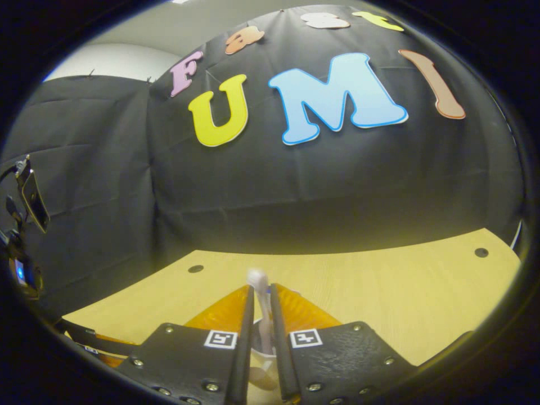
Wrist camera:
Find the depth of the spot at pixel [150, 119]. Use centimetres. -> about 82.8 cm
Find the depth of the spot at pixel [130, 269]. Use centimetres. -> about 65.2 cm
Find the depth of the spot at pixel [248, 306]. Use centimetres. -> about 9.5 cm
